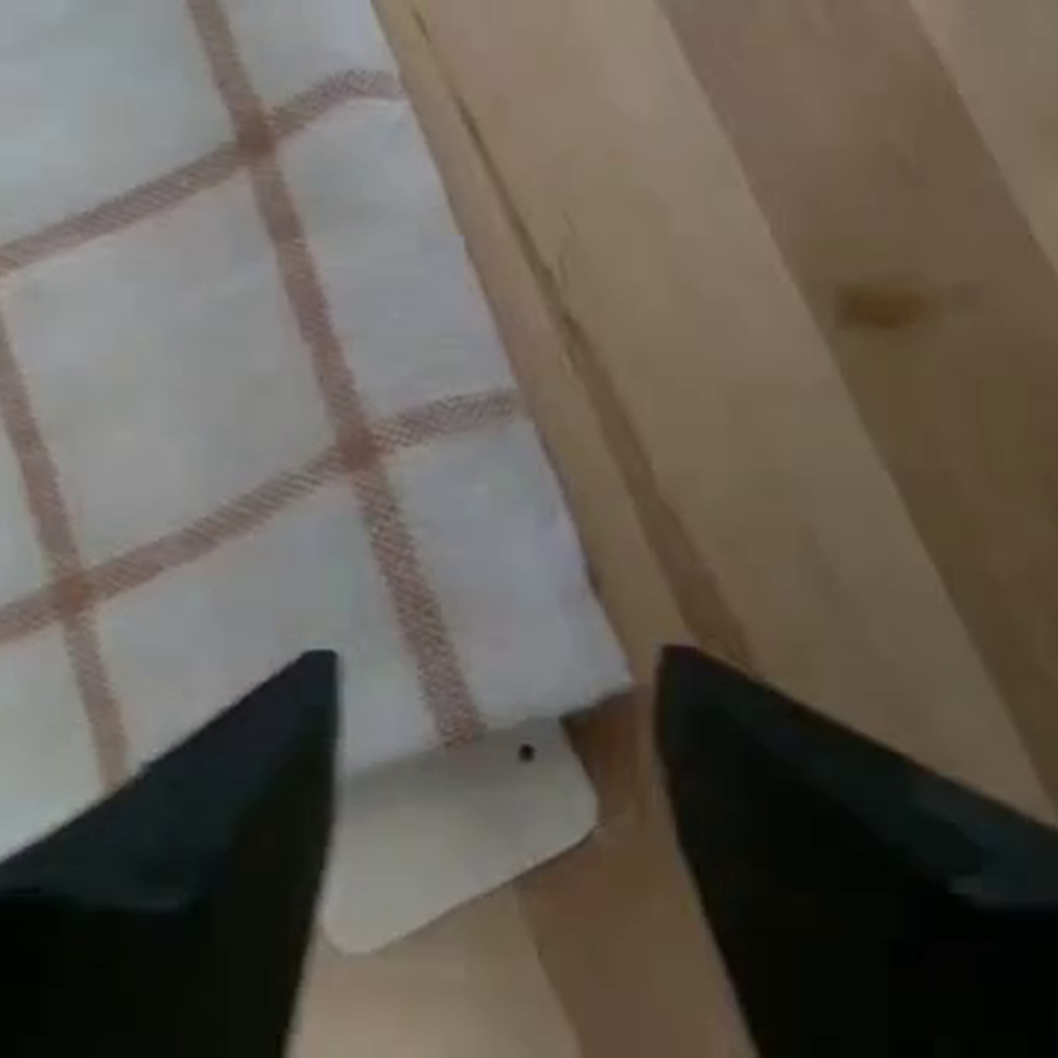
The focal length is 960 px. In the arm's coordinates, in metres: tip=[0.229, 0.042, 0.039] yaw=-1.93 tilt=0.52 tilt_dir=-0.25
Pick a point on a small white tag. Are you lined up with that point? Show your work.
Small white tag: pixel (462, 853)
Where the gripper would land: (500, 689)
Gap right in the picture ~ -0.006 m
Gap up in the picture ~ -0.027 m
Picture right, in the arm's axes = (cos(yaw), sin(yaw)) = (cos(-1.93), sin(-1.93)) = (-0.352, -0.936)
Picture up, in the arm's axes = (-sin(yaw), cos(yaw)) = (0.936, -0.352)
Move = gap right * picture right + gap up * picture up = -0.006 * (-0.352, -0.936) + (-0.027) * (0.936, -0.352) = (-0.023, 0.015) m
Goal = tip + move = (0.229, 0.042) + (-0.023, 0.015) = (0.206, 0.057) m
Distance to move = sqrt((-0.023)**2 + 0.015**2) = 0.027 m
Lined up (within 0.02 m)? 0.027 >= 0.02, so no
